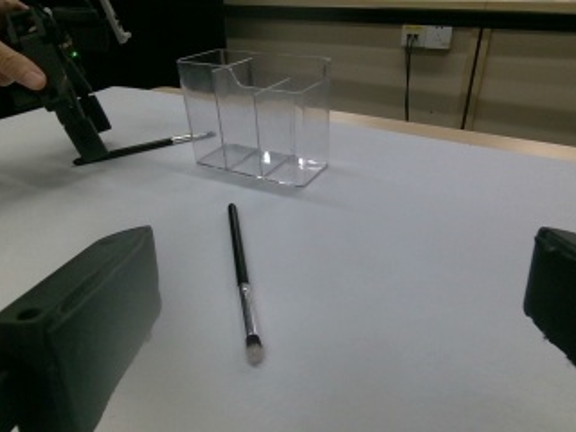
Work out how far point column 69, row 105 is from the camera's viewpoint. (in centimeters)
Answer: 34.8
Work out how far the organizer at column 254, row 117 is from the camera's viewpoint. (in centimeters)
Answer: 33.2
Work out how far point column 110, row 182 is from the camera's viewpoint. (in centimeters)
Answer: 37.5
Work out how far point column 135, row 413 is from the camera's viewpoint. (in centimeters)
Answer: 17.7
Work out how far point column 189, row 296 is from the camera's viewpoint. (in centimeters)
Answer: 23.9
